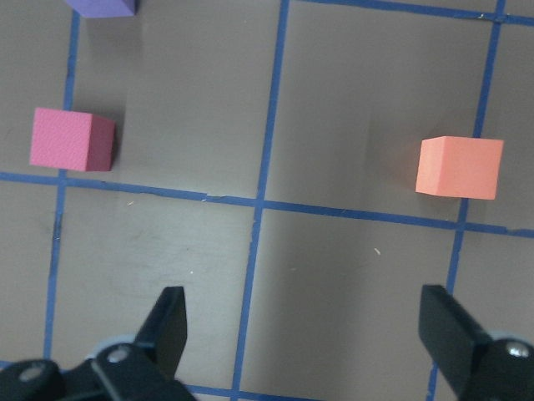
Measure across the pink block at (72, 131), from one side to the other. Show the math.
Real span: about 5.9 cm
Edge pixels: (69, 168), (75, 112)
Span in pixels = sqrt((75 - 69)^2 + (168 - 112)^2) = 56 px
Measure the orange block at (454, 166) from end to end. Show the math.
Real span: about 8.1 cm
Edge pixels: (419, 164), (498, 170)
Span in pixels = sqrt((498 - 419)^2 + (170 - 164)^2) = 79 px
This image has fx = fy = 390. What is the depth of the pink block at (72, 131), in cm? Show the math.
Distance from the camera = focal length * real span / span in pixels = 390 * 5.9 / 56 = 41.1 cm
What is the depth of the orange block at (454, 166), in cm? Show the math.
Distance from the camera = focal length * real span / span in pixels = 390 * 8.1 / 79 = 40.0 cm
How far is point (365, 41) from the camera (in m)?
0.446
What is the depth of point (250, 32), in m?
0.447
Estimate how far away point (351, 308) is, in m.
0.475
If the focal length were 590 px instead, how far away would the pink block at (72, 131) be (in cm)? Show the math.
Distance from the camera = focal length * real span / span in pixels = 590 * 5.9 / 56 = 62.2 cm
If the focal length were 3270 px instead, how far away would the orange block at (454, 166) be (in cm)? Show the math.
Distance from the camera = focal length * real span / span in pixels = 3270 * 8.1 / 79 = 335.3 cm
